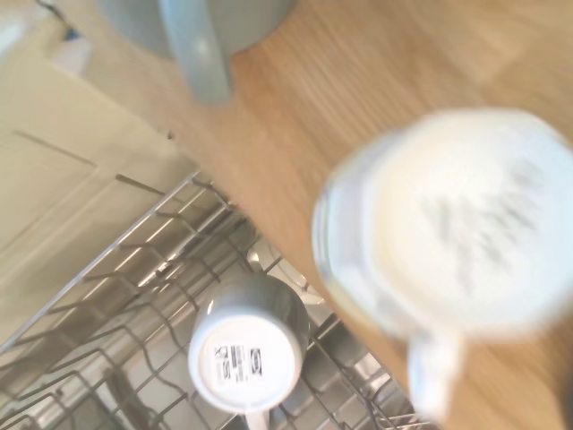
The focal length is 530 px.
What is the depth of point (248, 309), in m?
0.422
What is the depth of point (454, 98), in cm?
22.1
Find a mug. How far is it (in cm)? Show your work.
Pixel: (252, 331)
Endpoints: (211, 403), (286, 285)
Size in the image = sqrt((286 - 211)^2 + (403 - 285)^2) = 140 px
Physical size: about 11.9 cm
Depth = focal length * physical size / size in the image = 530 * 11.9 / 140 = 45.0 cm
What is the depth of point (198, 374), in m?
0.426
